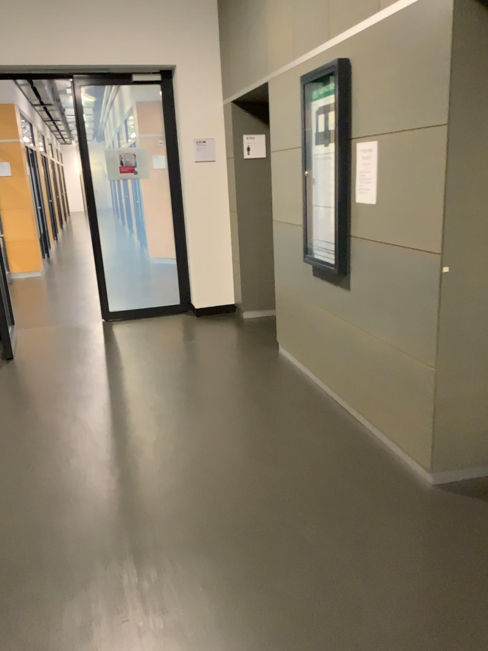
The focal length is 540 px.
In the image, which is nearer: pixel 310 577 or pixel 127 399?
pixel 310 577

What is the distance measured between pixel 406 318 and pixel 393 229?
428 millimetres

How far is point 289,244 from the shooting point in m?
3.94

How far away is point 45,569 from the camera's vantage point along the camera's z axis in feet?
6.86

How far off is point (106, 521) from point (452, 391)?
1.63 m

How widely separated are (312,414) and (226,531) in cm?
121

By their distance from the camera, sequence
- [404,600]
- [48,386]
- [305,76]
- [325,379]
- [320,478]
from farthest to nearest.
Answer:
[48,386]
[325,379]
[305,76]
[320,478]
[404,600]

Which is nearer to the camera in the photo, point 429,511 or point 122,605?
point 122,605

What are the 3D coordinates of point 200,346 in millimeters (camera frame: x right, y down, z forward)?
(-368, 240, 4688)

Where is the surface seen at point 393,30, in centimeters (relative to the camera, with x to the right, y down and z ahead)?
(66, -126, 234)

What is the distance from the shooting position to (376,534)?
7.19 feet

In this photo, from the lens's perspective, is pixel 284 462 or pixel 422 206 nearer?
pixel 422 206

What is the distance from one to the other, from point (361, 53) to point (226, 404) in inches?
85.6

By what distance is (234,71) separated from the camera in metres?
4.82

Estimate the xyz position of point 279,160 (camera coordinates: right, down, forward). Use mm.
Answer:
(264, -1139, 3865)

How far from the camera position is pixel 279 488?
2545mm

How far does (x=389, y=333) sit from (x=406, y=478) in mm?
709

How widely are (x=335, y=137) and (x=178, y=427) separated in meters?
1.89

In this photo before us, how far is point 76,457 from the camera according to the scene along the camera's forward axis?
2926 mm

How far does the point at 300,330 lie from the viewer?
12.9 ft

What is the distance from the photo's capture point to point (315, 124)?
10.4 feet

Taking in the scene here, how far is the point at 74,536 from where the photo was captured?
227 cm

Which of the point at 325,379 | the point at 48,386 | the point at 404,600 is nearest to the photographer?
the point at 404,600
